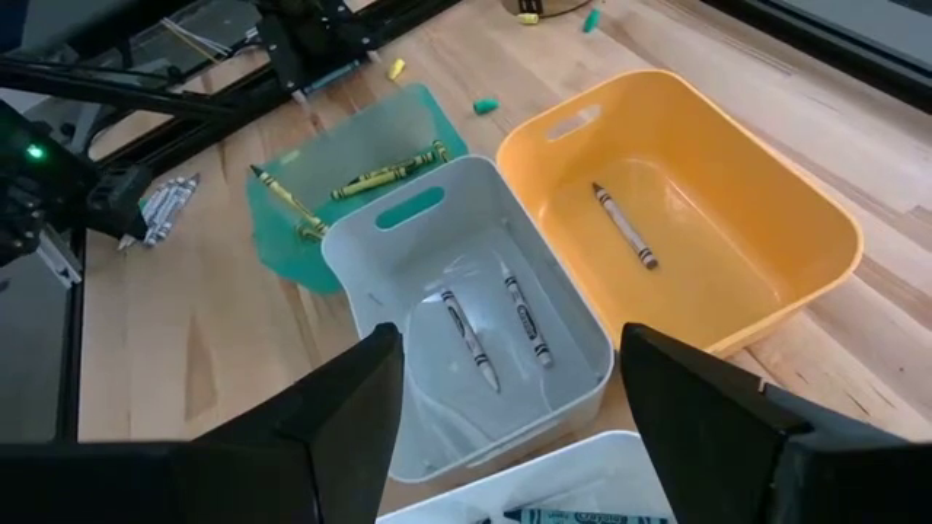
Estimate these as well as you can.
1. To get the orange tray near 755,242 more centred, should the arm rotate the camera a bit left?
no
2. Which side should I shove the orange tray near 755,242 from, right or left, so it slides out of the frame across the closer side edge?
left
